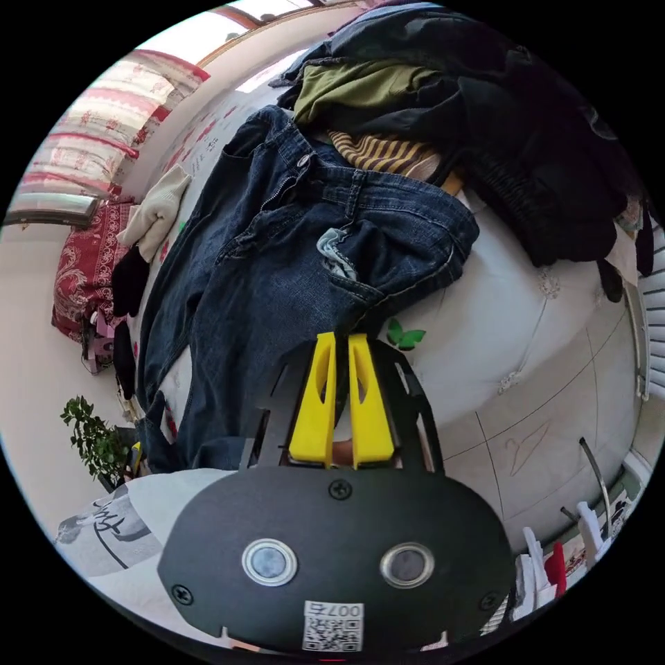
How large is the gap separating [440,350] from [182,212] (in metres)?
0.722

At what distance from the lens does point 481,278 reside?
0.446 ft

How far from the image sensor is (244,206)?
0.212m

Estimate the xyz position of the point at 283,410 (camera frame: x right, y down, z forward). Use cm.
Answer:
(-2.0, 2.8, 7.4)

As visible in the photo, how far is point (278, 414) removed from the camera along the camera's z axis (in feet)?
0.236

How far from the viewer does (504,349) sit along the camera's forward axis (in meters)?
0.128

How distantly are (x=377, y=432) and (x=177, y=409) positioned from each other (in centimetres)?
54.0

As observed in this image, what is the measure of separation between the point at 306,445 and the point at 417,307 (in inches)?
5.77

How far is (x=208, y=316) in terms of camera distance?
239mm

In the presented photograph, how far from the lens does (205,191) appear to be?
10.82 inches

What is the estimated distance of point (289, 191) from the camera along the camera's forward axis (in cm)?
18.5

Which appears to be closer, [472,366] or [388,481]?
[388,481]

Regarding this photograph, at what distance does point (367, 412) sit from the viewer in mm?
72

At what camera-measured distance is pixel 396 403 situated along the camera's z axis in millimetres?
75

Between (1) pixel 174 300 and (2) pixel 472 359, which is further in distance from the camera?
(1) pixel 174 300

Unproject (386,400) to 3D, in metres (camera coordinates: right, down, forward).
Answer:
(0.022, 0.025, 0.076)

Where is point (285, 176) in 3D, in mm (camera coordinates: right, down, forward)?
(-62, -210, 192)

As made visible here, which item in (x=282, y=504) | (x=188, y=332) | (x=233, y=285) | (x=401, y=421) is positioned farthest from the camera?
(x=188, y=332)

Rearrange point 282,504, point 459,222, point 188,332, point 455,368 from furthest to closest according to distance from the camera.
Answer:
1. point 188,332
2. point 455,368
3. point 459,222
4. point 282,504

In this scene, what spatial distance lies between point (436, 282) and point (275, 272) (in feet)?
0.531

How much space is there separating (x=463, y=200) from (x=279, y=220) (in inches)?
7.72

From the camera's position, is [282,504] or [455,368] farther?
[455,368]

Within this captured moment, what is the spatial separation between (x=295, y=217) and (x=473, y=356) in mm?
223
